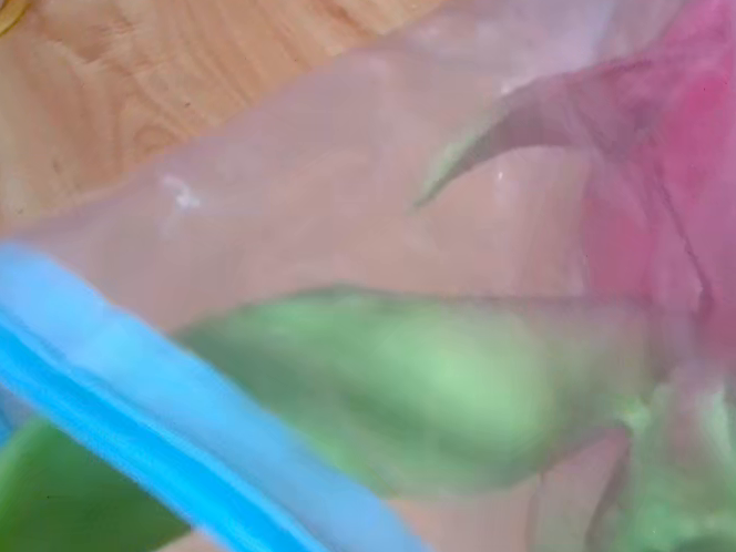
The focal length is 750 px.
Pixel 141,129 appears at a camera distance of 30.9 cm.
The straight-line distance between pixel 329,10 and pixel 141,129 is 8.4 cm.
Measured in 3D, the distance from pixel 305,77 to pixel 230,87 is 2.9 cm.
